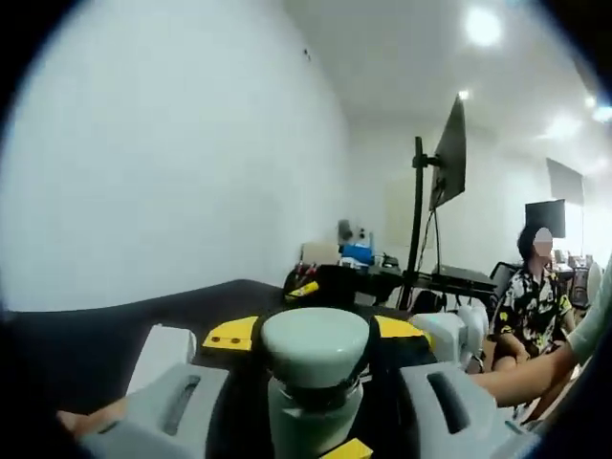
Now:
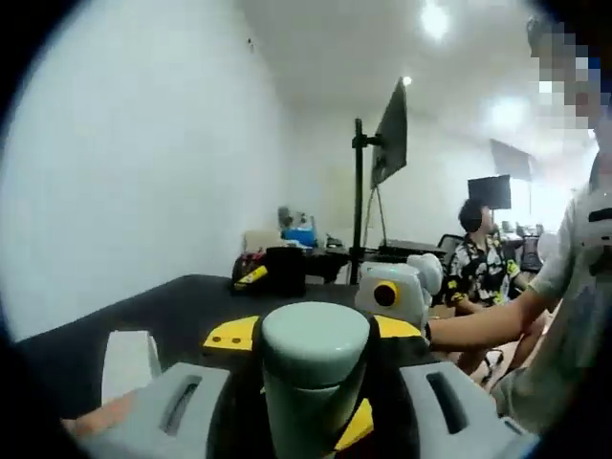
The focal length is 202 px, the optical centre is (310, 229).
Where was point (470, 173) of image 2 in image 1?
[527, 195]
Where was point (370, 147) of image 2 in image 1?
[430, 168]
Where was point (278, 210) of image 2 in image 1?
[338, 224]
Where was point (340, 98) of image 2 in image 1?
[401, 113]
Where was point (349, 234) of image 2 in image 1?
[405, 255]
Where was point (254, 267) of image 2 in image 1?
[307, 281]
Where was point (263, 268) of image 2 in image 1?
[315, 283]
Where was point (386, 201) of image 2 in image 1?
[443, 224]
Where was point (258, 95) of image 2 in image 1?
[319, 108]
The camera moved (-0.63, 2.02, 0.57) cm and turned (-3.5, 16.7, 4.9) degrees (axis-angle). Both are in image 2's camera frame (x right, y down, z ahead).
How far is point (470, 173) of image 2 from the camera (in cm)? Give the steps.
In image 1: (527, 195)
Lens distortion: too large to triangulate
Estimated depth ~ 221.1 cm
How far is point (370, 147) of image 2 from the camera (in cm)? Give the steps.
In image 1: (430, 168)
Lens distortion: too large to triangulate
Estimated depth ~ 234.9 cm
